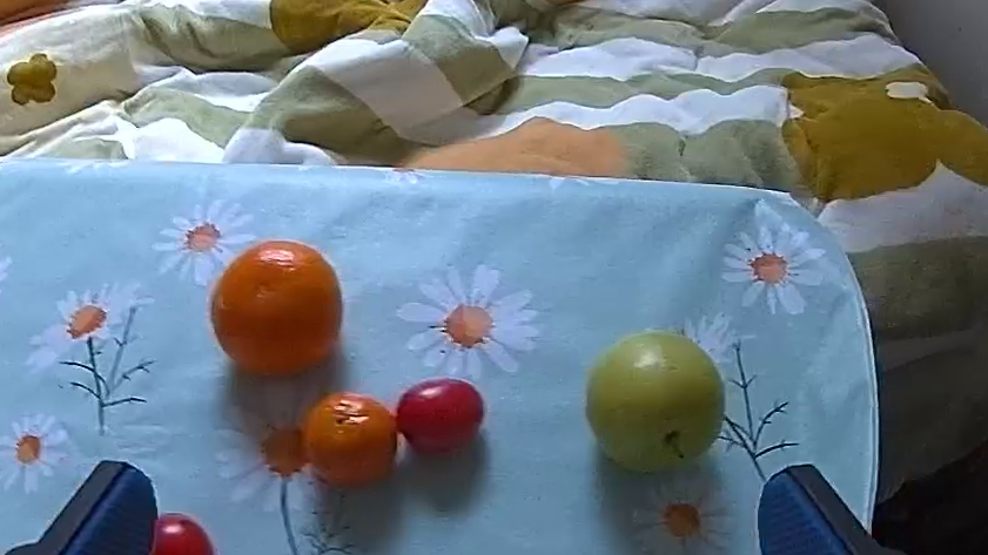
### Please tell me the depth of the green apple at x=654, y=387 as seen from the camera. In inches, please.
9.8 inches, roughly.

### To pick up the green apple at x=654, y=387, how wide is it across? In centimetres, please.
Looks like 5.1 centimetres.

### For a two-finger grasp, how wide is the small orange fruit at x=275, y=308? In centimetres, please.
I'd estimate 5.5 centimetres.

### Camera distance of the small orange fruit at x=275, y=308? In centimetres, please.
About 28.3 centimetres.

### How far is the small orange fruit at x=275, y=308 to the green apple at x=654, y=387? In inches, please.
Somewhere around 5.9 inches.

